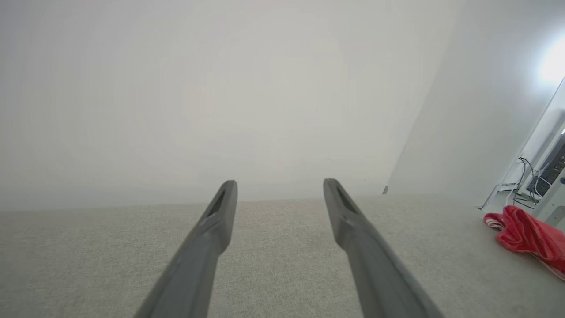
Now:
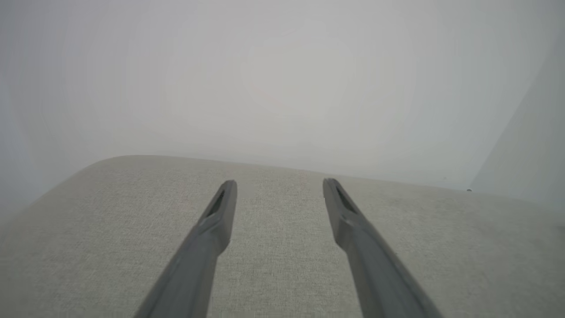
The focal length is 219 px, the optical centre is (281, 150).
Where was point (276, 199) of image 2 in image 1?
[118, 297]
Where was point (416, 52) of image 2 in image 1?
[326, 44]
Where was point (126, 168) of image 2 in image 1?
out of view
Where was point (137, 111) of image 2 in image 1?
out of view
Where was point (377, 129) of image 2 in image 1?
[293, 136]
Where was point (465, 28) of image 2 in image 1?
[374, 17]
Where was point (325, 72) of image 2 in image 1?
[217, 66]
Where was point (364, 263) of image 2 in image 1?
on the gripper
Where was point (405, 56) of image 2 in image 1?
[315, 48]
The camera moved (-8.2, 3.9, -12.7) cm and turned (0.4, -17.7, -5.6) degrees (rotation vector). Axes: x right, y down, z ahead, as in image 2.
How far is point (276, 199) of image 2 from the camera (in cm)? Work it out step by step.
Match in image 1: (118, 297)
Lens distortion: too large to triangulate
Depth ≈ 34.0 cm
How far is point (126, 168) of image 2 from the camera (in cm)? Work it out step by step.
Match in image 1: out of view, so can't triangulate
Depth ≈ 39.7 cm
